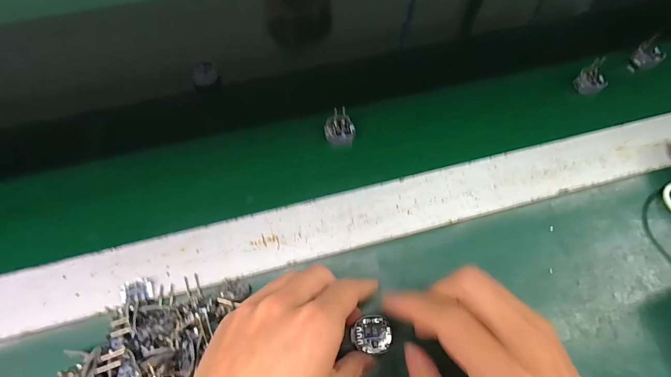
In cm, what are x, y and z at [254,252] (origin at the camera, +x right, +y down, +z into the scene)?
(-6.7, 5.3, 28.9)

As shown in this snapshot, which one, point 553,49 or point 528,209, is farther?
point 553,49

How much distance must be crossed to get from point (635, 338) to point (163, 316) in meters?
0.352

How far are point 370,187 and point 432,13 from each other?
68.2 cm

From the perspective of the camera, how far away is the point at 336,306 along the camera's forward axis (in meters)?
0.191

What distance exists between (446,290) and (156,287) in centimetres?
21.8

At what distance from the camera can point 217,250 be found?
29.0 centimetres

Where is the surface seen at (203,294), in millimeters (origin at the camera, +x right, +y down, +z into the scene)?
(-103, 83, 275)

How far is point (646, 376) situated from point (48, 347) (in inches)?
17.01

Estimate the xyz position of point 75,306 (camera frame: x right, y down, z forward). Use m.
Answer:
(-0.200, 0.091, 0.271)

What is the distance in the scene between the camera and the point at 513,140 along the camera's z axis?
472 mm

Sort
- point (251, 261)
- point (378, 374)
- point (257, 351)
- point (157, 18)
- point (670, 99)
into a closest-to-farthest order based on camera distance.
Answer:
point (257, 351)
point (378, 374)
point (251, 261)
point (670, 99)
point (157, 18)

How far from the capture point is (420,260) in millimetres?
291

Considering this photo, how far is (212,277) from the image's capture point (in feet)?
0.919

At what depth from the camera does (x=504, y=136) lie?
482 millimetres

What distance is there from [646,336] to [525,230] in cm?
10.8

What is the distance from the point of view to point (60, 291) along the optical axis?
274 mm

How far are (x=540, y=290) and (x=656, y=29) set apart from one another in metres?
0.529

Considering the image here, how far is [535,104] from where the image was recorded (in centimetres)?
43.8

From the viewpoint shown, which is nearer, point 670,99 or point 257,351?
point 257,351

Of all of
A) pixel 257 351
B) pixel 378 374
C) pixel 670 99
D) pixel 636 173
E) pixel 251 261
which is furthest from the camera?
pixel 670 99

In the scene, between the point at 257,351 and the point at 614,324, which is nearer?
the point at 257,351

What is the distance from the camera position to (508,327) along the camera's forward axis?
6.95 inches
